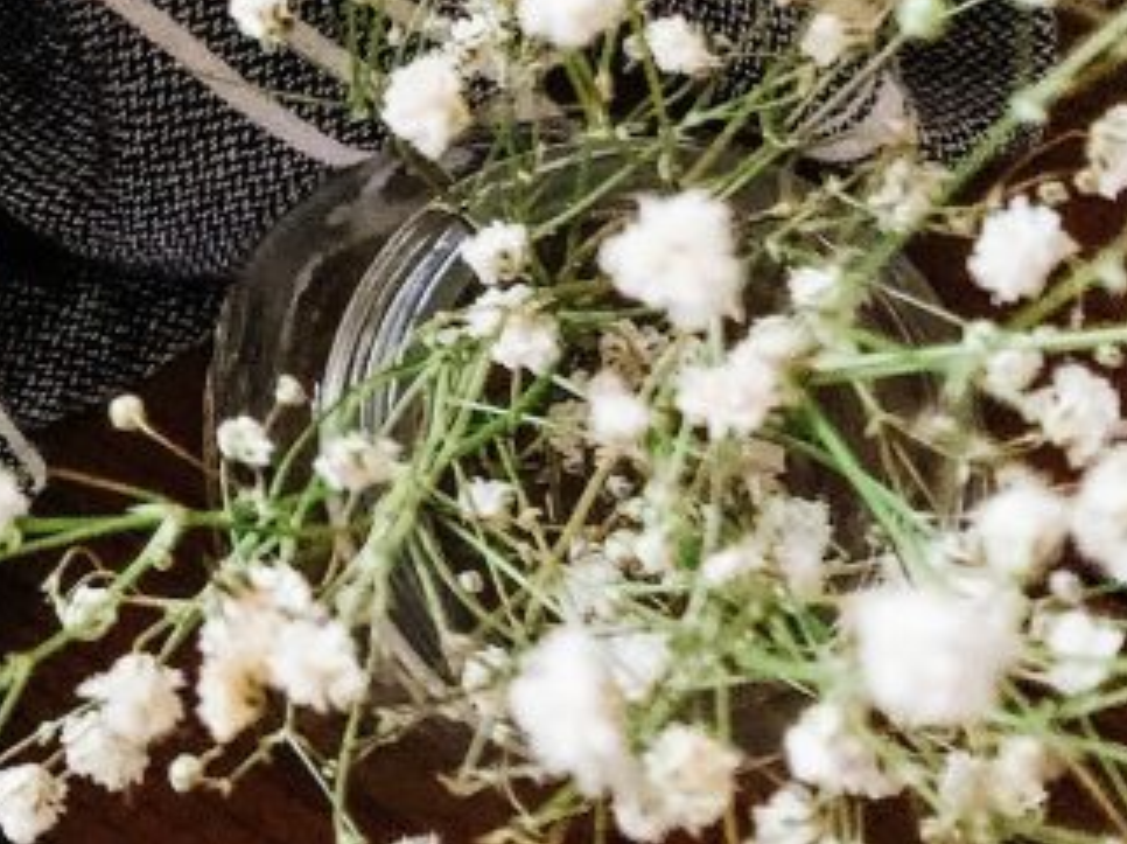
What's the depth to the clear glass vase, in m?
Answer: 0.697 m
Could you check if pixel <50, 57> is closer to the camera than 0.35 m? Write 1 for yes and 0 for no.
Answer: 0
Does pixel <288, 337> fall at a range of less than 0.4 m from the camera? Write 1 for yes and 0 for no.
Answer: 0
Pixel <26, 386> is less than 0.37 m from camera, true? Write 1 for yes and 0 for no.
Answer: 0
